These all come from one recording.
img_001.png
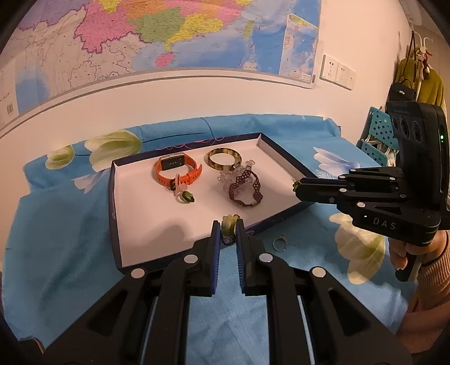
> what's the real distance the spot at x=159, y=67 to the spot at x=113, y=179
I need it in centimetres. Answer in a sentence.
From the spot at x=159, y=67 to the spot at x=113, y=179 it is 21.9 cm.
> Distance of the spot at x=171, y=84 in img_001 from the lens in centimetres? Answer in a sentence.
The camera's distance to the spot at x=171, y=84 in img_001 comes out to 29.0 cm.
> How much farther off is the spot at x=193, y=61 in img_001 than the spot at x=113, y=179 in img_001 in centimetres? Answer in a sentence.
The extra depth of the spot at x=193, y=61 in img_001 over the spot at x=113, y=179 in img_001 is 6.0 cm.
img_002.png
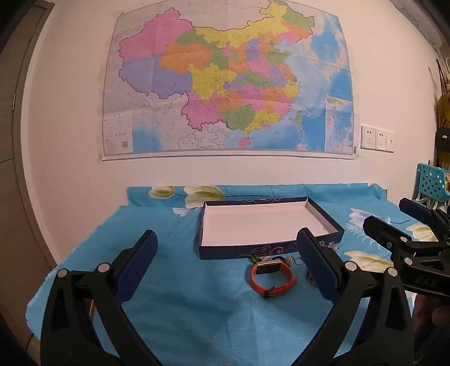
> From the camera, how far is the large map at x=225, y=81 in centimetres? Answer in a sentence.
In camera coordinates, the large map at x=225, y=81 has a depth of 44.7 cm.
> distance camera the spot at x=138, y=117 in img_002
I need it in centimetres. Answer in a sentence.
The spot at x=138, y=117 in img_002 has a depth from the camera of 47.6 cm.
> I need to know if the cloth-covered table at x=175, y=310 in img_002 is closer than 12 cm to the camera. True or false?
False
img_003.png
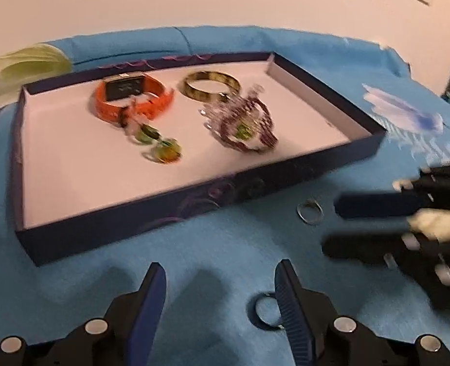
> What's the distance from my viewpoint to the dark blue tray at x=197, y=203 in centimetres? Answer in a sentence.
Relative to the camera, the dark blue tray at x=197, y=203 sits at a depth of 17.4 cm.
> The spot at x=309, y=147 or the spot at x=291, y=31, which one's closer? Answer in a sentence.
The nearer to the camera, of the spot at x=291, y=31 and the spot at x=309, y=147, is the spot at x=309, y=147.
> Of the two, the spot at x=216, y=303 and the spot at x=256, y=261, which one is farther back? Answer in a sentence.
When the spot at x=216, y=303 and the spot at x=256, y=261 are compared by camera distance, the farther is the spot at x=256, y=261.
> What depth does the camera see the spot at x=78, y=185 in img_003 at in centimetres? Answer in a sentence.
As far as I can tell, the spot at x=78, y=185 in img_003 is 18.6 cm from the camera.
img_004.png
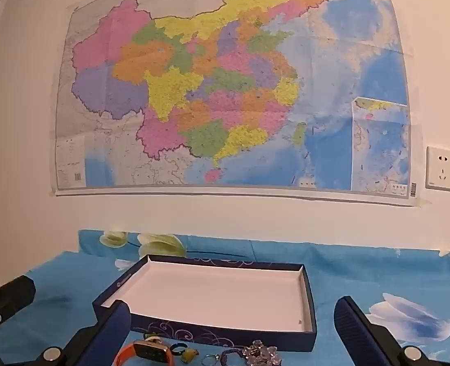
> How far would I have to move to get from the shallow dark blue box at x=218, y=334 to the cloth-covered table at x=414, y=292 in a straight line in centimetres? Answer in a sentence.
The direct distance between the shallow dark blue box at x=218, y=334 and the cloth-covered table at x=414, y=292 works out to 35.3 cm.
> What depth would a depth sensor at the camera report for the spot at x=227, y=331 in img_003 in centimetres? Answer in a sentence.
As far as I can tell, the spot at x=227, y=331 in img_003 is 13.3 cm from the camera.
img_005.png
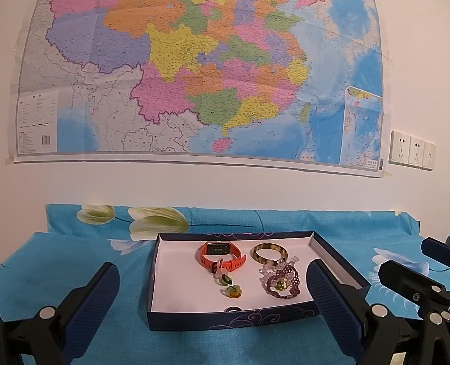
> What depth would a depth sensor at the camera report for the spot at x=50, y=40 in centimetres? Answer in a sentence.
From the lens, the spot at x=50, y=40 is about 34.4 cm away.
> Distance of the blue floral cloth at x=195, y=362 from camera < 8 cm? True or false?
False
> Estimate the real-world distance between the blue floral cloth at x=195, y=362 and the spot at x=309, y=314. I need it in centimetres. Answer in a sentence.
The distance separating the blue floral cloth at x=195, y=362 and the spot at x=309, y=314 is roughly 15.0 cm.
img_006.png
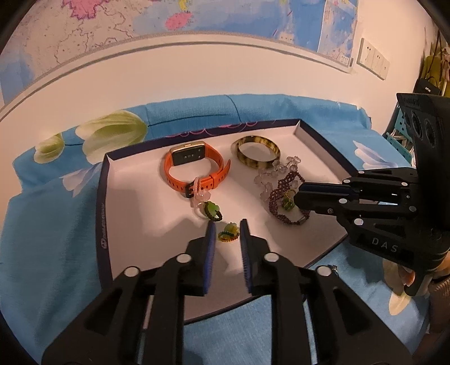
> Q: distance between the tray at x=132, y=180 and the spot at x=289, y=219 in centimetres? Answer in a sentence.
distance from the tray at x=132, y=180 to the spot at x=289, y=219 is roughly 17.7 cm
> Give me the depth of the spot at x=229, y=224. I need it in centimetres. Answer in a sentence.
The camera is separated from the spot at x=229, y=224 by 14.3 cm.
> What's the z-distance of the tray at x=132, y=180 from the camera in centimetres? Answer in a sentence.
The picture puts the tray at x=132, y=180 at a depth of 18.0 cm.
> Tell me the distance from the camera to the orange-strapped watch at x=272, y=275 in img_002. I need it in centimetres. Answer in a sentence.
The camera's distance to the orange-strapped watch at x=272, y=275 in img_002 comes out to 24.3 cm.
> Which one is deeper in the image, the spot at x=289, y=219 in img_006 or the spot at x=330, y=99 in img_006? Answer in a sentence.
Depth comparison of the spot at x=330, y=99 in img_006 and the spot at x=289, y=219 in img_006: the farther is the spot at x=330, y=99 in img_006.
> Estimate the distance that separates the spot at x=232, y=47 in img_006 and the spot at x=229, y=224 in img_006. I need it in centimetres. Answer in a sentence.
The spot at x=229, y=224 in img_006 lies at a distance from the spot at x=232, y=47 in img_006 of about 25.9 cm.
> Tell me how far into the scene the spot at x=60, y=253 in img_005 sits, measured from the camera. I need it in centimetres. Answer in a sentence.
The z-distance from the camera to the spot at x=60, y=253 in img_005 is 31.1 cm.
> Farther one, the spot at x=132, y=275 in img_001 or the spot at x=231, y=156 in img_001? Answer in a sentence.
Measured from the camera, the farther of the spot at x=132, y=275 in img_001 and the spot at x=231, y=156 in img_001 is the spot at x=231, y=156 in img_001.
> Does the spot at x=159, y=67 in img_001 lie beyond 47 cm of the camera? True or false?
False
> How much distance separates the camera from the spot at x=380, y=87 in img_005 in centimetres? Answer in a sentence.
Seen from the camera, the spot at x=380, y=87 in img_005 lies at a depth of 46.7 cm.
